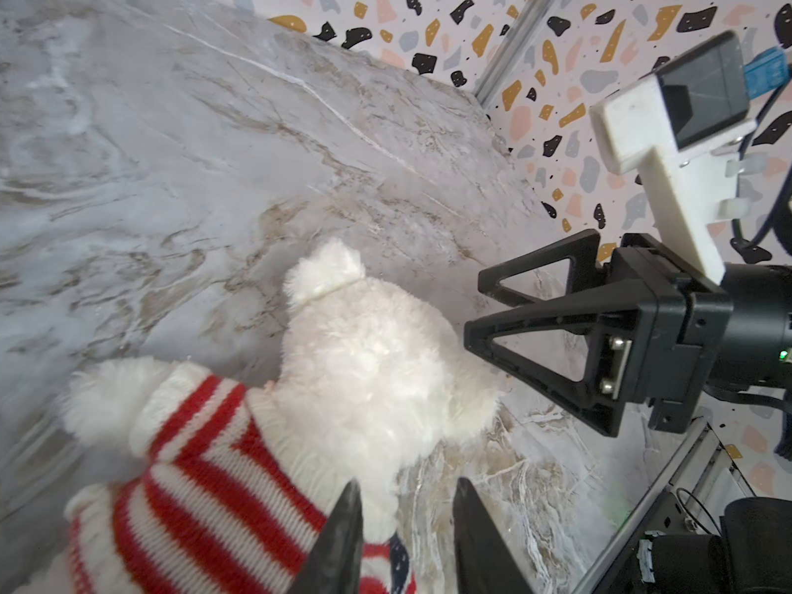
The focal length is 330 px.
**Starting at the gripper's fingertips, how far do you go along each camera axis (x right, y down, z forward) to get to the teddy bear? Answer in cm as x, y, z.**
[-6.6, 0.8, 5.1]

